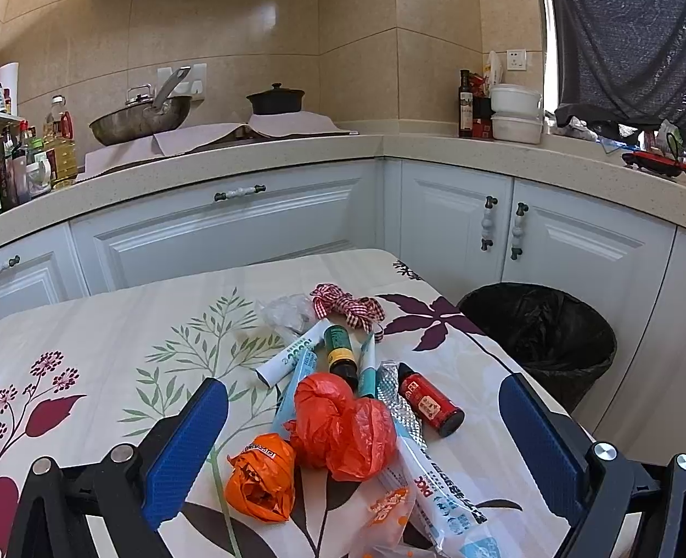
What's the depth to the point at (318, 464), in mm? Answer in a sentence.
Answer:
The point at (318, 464) appears at a camera distance of 187 mm.
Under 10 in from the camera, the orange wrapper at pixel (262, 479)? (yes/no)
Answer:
yes
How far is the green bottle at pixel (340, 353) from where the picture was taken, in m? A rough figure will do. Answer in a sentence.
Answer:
In camera coordinates, the green bottle at pixel (340, 353) has a depth of 0.28 m.
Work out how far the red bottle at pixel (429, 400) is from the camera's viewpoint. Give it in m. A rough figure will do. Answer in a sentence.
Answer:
In this image, the depth of the red bottle at pixel (429, 400) is roughly 0.22 m.
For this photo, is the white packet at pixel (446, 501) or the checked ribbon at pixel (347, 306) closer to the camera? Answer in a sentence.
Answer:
Of the white packet at pixel (446, 501) and the checked ribbon at pixel (347, 306), the camera is closer to the white packet.
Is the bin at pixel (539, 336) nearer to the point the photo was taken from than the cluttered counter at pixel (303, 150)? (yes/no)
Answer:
yes
